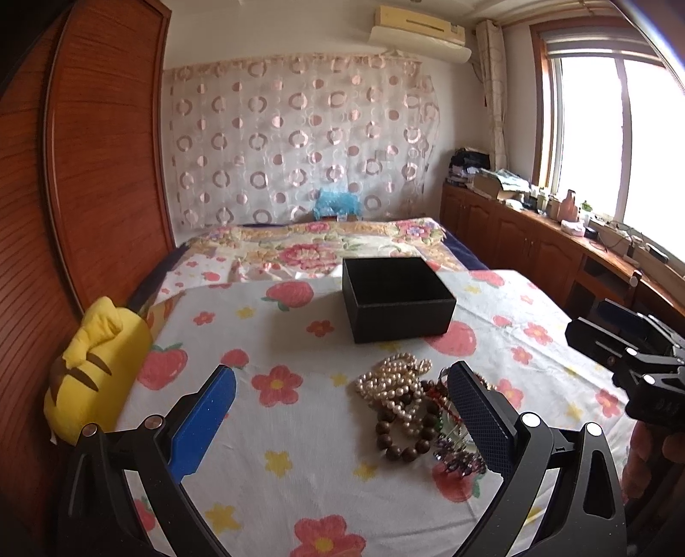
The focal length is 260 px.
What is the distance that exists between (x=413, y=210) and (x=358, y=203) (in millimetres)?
506

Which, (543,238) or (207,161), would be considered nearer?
(543,238)

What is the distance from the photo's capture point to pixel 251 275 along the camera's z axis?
96.5cm

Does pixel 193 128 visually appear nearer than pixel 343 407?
No

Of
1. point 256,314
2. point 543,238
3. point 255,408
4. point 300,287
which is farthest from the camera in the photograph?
point 543,238

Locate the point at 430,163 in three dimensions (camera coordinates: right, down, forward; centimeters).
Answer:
(77.6, -112.8, 204.5)

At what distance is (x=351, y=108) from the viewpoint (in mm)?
1733

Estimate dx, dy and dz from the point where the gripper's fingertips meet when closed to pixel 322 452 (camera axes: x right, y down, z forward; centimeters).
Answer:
(-1.7, 10.5, 6.8)

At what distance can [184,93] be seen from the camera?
1378 millimetres

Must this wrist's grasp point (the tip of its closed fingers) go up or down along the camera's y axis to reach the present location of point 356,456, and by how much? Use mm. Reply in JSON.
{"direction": "down", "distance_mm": 107}

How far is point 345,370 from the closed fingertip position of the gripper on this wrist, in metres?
0.16

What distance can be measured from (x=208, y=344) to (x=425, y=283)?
31.7 centimetres

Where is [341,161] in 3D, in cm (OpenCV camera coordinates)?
(-0.3, -106.9, 198.1)

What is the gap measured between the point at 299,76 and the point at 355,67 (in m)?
0.45

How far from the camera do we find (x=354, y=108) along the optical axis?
173.4 cm

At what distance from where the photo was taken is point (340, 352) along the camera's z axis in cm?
30.6

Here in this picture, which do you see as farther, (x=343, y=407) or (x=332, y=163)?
(x=332, y=163)

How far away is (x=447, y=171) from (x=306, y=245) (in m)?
1.65

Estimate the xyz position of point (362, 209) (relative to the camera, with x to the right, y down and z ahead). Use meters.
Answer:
(0.172, -0.699, 2.176)

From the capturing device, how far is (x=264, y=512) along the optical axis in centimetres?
14.5

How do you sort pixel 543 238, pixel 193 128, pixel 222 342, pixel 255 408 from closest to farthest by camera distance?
pixel 255 408 < pixel 222 342 < pixel 543 238 < pixel 193 128

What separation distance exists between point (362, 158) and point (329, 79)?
74.6 centimetres

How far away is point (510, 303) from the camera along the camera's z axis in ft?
1.30

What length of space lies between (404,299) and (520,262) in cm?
142.2

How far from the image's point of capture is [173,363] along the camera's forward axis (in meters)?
0.27

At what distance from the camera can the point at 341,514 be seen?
0.487 ft

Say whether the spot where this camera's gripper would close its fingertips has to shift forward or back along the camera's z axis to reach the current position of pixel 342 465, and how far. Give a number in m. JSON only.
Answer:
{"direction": "forward", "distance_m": 0.057}
